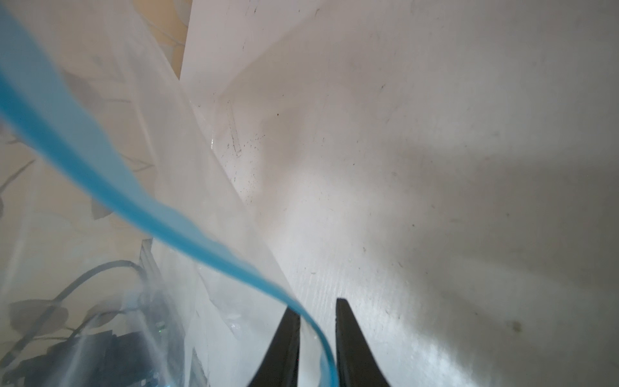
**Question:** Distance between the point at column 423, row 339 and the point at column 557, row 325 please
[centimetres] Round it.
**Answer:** 5 centimetres

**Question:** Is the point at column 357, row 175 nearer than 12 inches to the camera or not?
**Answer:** yes

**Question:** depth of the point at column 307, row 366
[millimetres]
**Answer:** 160 millimetres

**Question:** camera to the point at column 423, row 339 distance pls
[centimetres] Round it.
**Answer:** 11 centimetres

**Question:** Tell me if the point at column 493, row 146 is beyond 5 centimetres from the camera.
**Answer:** yes

